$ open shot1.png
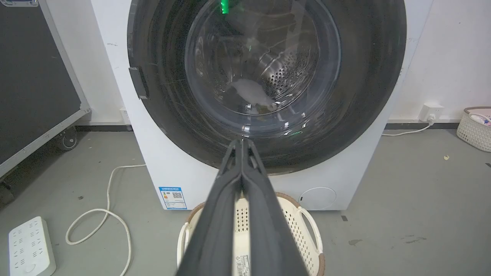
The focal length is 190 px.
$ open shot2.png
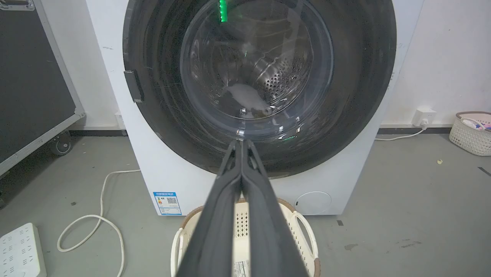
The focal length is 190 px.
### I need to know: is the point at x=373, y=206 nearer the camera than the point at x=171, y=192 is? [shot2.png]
no

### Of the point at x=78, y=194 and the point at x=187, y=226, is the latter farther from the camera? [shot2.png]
no

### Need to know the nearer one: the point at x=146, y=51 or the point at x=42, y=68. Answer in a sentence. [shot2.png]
The nearer one is the point at x=146, y=51.

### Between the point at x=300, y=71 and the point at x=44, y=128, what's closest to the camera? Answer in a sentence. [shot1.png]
The point at x=300, y=71 is nearer the lens.

